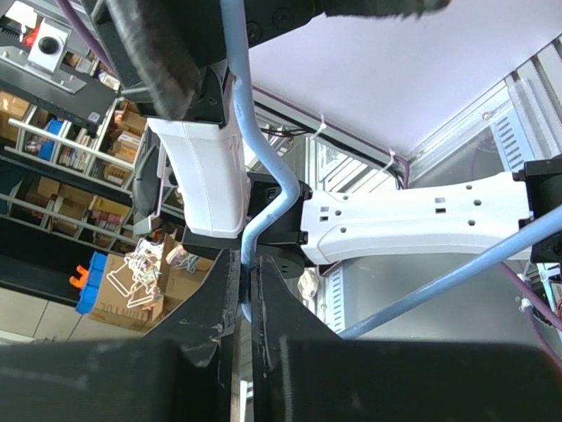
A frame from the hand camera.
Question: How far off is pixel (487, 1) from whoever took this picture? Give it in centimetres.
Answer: about 57.2cm

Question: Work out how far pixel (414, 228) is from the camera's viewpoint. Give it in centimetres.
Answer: about 40.3cm

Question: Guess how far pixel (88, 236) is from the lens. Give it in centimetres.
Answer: about 395.1cm

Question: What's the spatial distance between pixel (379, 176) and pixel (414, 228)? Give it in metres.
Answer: about 0.451m

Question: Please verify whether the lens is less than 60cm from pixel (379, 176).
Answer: no

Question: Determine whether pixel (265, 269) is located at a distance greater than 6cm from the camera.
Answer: yes

